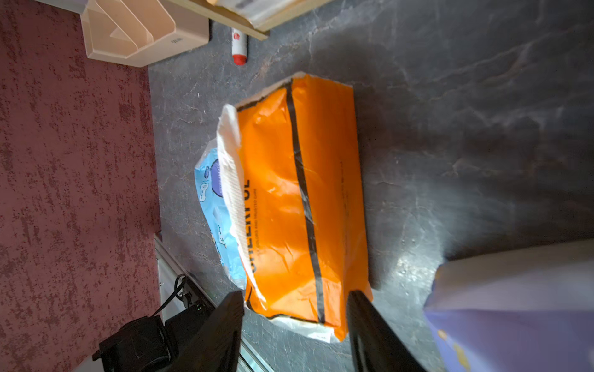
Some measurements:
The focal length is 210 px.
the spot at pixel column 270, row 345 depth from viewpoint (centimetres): 28.9
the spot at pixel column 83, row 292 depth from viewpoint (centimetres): 50.5
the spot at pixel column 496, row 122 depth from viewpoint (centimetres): 11.8
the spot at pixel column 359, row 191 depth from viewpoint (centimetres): 16.0
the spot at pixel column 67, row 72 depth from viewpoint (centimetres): 41.3
